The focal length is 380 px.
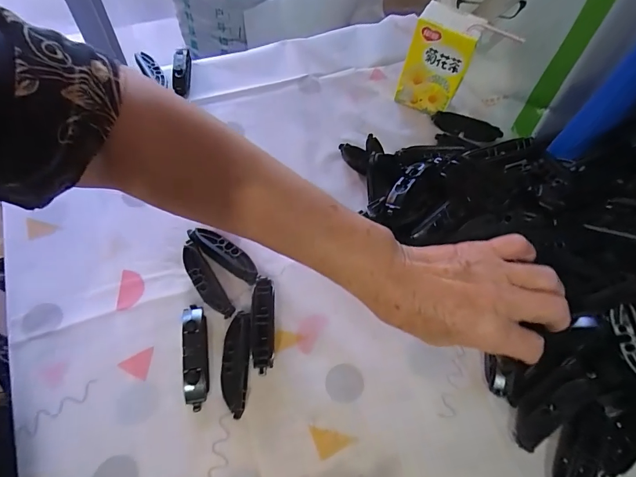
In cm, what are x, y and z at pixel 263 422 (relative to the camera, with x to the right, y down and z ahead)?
(-4.3, 14.5, 29.7)

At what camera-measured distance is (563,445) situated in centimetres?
29.3

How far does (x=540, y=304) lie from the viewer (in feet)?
0.831

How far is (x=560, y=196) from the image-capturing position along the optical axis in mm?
345

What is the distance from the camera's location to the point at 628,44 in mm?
375

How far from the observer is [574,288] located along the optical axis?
30.2 centimetres

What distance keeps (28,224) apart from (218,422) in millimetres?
257

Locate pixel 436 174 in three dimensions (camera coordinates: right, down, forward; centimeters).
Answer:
(11.7, -6.3, 37.1)

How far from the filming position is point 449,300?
257 millimetres

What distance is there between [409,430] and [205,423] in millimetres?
161

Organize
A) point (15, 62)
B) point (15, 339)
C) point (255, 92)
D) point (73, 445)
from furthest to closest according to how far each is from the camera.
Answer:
point (255, 92), point (15, 339), point (73, 445), point (15, 62)

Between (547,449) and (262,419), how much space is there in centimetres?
22.6

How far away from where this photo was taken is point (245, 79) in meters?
0.473

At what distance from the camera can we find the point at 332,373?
1.049 feet

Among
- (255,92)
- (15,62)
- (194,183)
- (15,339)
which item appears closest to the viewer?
(15,62)

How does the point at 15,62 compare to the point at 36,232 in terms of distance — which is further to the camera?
the point at 36,232

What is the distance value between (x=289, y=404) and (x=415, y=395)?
10.4 cm

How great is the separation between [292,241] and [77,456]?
0.222m

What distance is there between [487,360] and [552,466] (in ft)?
0.284

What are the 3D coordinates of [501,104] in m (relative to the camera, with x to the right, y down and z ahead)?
(0.220, -0.160, 0.453)

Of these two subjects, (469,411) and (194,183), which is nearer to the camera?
(194,183)

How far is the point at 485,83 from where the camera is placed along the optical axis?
45.7 cm

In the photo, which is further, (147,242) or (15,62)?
(147,242)
